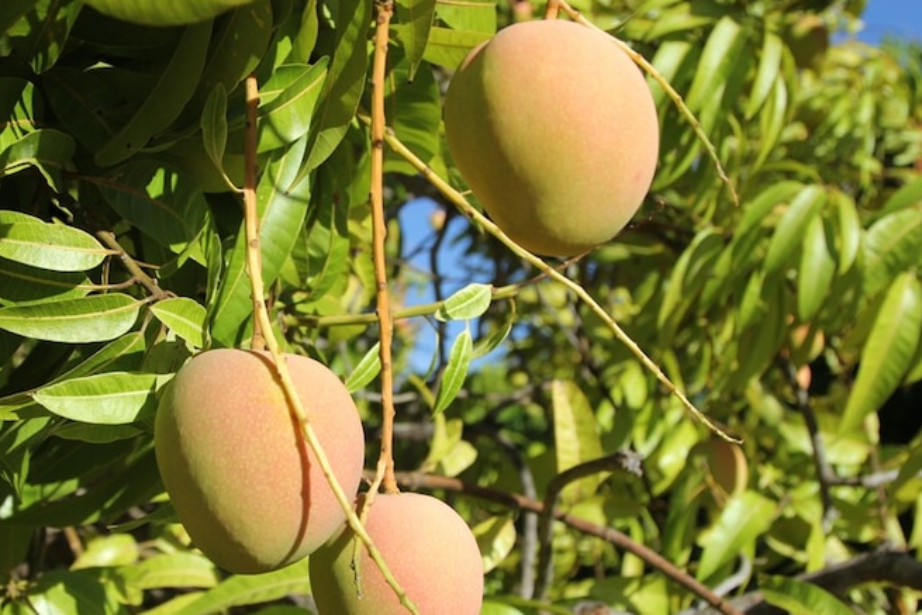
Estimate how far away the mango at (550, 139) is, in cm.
64.9
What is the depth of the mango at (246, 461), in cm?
58.9
